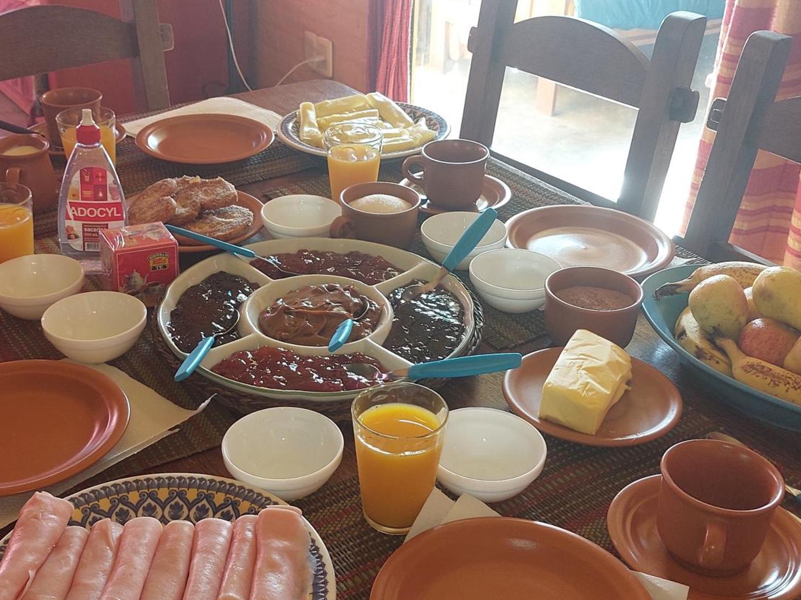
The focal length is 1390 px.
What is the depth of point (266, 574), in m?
0.918
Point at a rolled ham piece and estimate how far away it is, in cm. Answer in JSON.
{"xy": [1, 587], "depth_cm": 90.5}
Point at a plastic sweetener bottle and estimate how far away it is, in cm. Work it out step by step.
Pixel: (88, 198)
Opposite edges: (86, 271), (90, 111)
Size in the image = √((90 - 86)² + (271 - 111)²) = 160 px
True size ≈ 16.4 cm
Distance = focal length · true size / size in the image = 1390 · 16.4 / 160 = 142.5 cm
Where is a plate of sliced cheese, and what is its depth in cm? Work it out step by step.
Pixel: (365, 109)
Opposite edges: (278, 124), (447, 124)
Size in the image = 447 - 278 = 169 px
True size ≈ 21.6 cm
Distance = focal length · true size / size in the image = 1390 · 21.6 / 169 = 177.7 cm
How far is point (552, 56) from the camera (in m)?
1.751
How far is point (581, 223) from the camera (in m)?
1.509
